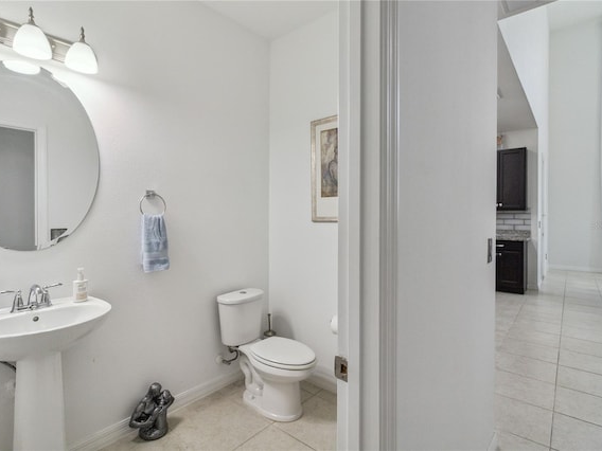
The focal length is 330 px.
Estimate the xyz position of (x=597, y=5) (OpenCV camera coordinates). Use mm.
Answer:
(5214, -3876, 5994)

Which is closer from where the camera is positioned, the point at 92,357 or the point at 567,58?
the point at 92,357

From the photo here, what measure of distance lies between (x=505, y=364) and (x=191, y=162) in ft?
9.68

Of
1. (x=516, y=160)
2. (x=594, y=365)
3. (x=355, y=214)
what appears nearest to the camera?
(x=355, y=214)

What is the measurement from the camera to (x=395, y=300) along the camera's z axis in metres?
0.75

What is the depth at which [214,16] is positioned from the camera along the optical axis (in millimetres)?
2372

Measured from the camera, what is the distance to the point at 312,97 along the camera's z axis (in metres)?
2.55

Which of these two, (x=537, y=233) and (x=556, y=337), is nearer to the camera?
(x=556, y=337)

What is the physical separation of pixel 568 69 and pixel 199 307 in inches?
327

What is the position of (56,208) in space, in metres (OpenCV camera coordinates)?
(-1.26, -0.09, 1.65)

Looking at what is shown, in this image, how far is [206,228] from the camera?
7.70ft

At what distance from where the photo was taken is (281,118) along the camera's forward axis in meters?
2.75

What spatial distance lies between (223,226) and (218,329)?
778 millimetres

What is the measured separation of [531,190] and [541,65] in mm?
1916

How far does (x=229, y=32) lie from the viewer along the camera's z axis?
2.48 m

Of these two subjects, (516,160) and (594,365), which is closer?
(594,365)

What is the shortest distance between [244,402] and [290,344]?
51 centimetres

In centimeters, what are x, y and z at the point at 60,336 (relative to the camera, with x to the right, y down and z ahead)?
(-99, 46, 132)

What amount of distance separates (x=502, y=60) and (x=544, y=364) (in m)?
2.45

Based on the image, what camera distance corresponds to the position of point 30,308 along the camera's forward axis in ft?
4.87

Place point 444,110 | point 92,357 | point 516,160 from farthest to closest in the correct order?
point 516,160 → point 92,357 → point 444,110

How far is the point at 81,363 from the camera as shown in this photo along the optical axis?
67.4 inches

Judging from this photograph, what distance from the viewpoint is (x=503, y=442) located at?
1858mm
